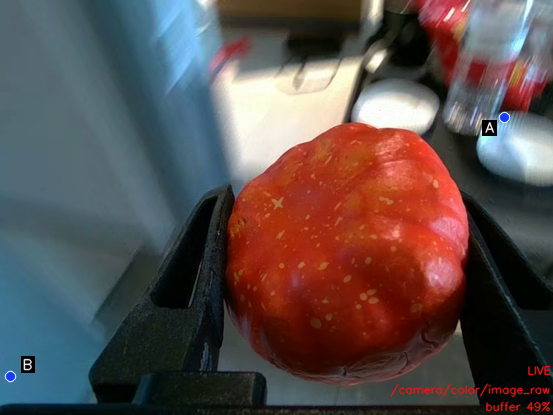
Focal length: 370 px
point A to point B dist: 106.0cm
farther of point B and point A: point B
